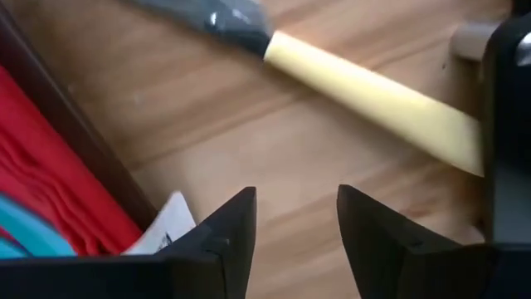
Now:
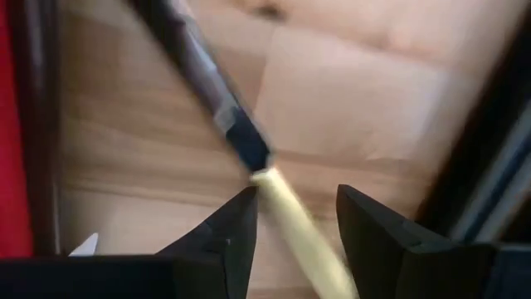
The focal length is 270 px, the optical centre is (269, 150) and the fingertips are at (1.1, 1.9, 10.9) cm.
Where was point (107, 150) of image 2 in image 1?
[142, 115]
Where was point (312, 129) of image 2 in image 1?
out of view
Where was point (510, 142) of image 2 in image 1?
out of view
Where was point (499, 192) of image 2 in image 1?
out of view
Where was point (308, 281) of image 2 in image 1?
[411, 146]
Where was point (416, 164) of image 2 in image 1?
out of view
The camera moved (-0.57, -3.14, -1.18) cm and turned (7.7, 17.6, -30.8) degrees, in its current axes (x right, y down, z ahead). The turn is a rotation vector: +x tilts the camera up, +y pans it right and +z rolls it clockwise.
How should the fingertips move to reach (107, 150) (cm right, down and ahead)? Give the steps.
In image 1: (142, 115)
Lens distortion: small
With the camera's turn undone = (142, 115) rotated by (-7.7, -17.6, 30.8) degrees = (66, 52)
Disparity in y = 52 - 150 = -98 px
Pixels from centre = 52 - 150 = -98 px
Depth = (focal length * move down - pixels from centre * move ahead) / disparity = (270 * (-3.14) - (-98) * (-1.18)) / (-98) = (-847.8 - 115.64) / (-98) = -963.44 / (-98) = 9.8 cm
Right of the camera = (x - centre x) * depth / focal length = (107 - 269) * 9.8 / 270 = -5.9 cm
Down from the camera = (y - centre y) * depth / focal length = (150 - 150) * 9.8 / 270 = 0.0 cm
Offset = (right, down, depth) - fingertips = (-5.9, 0.0, 9.8) - (1.1, 1.9, 10.9) = (-7.0, -1.9, -1.1) cm
Between the fingers? no
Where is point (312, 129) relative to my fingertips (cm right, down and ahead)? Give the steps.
In image 1: out of view, so can't triangulate
Depth ≈ 10.3 cm
Right of the camera = (x - centre x) * depth / focal length = (312 - 269) * 10.3 / 270 = 1.6 cm
Down from the camera = (y - centre y) * depth / focal length = (129 - 150) * 10.3 / 270 = -0.8 cm
Offset = (right, down, depth) - fingertips = (1.6, -0.8, 10.3) - (1.1, 1.9, 10.9) = (0.5, -2.7, -0.6) cm
Between the fingers? no
